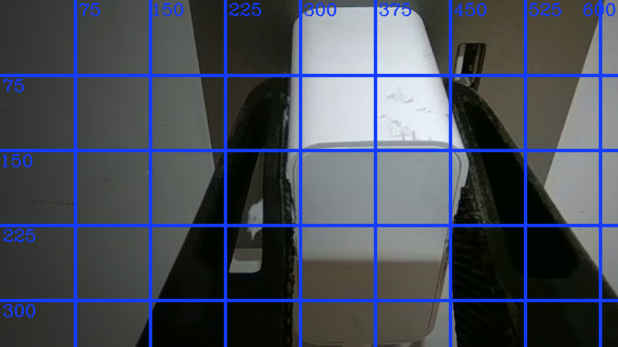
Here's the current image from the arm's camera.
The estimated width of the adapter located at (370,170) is 0.029m.
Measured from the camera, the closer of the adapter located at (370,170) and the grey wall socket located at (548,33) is the adapter.
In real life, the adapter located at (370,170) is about 0.072m long.
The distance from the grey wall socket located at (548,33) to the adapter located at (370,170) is 0.067m.
